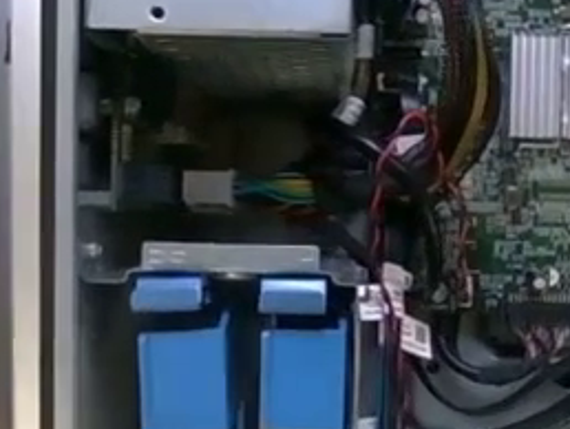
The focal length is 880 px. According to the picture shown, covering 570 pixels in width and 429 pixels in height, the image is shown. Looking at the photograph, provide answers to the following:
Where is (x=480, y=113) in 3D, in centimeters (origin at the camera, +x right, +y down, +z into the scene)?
(6.4, -3.3, 28.4)

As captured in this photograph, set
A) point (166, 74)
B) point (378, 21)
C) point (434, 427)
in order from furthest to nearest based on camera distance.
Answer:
point (434, 427) → point (378, 21) → point (166, 74)

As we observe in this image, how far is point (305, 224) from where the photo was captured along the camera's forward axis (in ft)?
1.00

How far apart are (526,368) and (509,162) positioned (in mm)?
82

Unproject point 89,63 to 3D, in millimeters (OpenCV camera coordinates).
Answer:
(-47, -37, 220)

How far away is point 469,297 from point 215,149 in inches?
4.55

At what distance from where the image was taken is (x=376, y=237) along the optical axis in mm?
298

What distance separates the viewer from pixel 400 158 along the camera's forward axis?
277 millimetres

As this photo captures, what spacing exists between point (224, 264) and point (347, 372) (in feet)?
0.14

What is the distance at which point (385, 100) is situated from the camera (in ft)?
1.13

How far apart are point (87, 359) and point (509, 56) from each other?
8.20 inches

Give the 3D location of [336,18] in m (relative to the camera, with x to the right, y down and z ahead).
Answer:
(0.013, -0.046, 0.207)

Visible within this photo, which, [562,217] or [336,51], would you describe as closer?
[336,51]

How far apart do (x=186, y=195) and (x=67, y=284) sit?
6.5cm

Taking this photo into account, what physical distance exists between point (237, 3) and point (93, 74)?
43 mm

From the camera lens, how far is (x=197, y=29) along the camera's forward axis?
8.25 inches

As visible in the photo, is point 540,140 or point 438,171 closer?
point 438,171

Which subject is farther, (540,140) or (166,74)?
(540,140)

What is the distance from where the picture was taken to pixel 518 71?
33.9cm

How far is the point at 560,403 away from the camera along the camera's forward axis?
1.125 ft

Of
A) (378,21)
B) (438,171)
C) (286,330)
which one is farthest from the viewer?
(378,21)

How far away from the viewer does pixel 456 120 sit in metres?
0.29

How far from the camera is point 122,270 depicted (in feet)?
0.75
